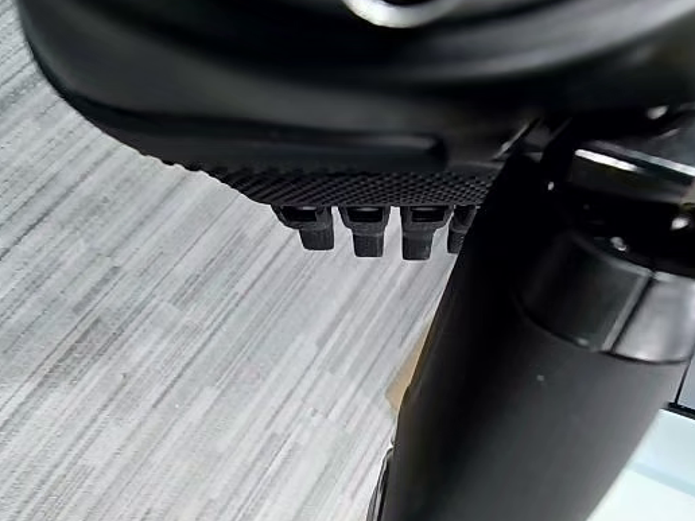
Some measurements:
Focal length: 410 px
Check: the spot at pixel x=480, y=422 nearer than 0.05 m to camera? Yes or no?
No

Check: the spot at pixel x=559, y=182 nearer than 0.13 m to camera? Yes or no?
Yes

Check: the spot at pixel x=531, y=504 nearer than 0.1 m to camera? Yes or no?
Yes

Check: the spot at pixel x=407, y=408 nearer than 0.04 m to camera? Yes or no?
No

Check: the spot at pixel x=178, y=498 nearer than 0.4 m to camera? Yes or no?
No

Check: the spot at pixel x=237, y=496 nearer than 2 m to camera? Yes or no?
Yes

